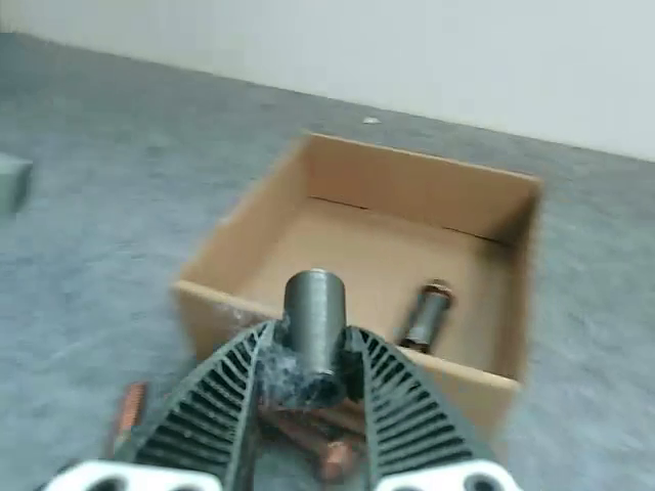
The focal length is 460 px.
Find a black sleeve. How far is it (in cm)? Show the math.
Location: (314, 299)
Edges: (314, 269), (314, 407)
Apparent size = 407 − 269 = 138 px
True size ≈ 3.6 cm
Depth = focal length × true size / apparent size = 460 × 3.6 / 138 = 12.0 cm
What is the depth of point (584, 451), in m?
0.20
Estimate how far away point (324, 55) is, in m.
0.46
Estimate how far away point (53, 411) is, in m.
0.21
